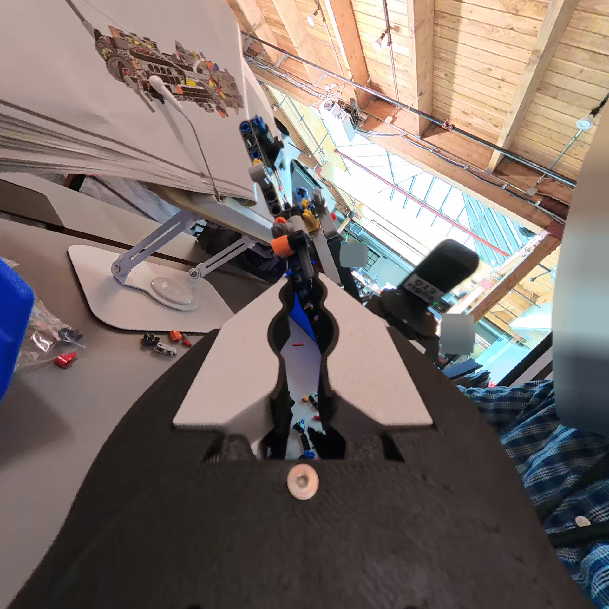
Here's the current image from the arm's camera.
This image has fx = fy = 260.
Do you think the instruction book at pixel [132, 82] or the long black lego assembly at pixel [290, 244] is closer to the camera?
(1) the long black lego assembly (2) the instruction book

(1) the long black lego assembly

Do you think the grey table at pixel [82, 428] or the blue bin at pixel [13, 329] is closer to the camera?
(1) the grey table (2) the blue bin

(2) the blue bin

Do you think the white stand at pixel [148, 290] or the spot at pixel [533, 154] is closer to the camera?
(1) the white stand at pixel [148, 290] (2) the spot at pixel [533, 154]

(1) the white stand at pixel [148, 290]

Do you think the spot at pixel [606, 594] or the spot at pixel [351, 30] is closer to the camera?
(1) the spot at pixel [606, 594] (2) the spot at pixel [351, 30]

(1) the spot at pixel [606, 594]

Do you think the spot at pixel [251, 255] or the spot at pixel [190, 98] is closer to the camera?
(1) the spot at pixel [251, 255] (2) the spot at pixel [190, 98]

(2) the spot at pixel [190, 98]

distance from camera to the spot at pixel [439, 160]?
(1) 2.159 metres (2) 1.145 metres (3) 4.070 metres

(3) 4.070 metres

